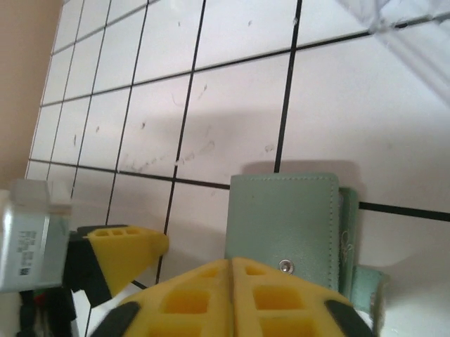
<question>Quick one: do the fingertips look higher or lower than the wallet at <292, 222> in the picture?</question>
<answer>lower</answer>
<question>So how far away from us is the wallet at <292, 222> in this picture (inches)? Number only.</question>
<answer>5.9</answer>
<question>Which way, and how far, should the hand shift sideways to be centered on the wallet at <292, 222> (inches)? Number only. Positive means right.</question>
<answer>+1.4</answer>
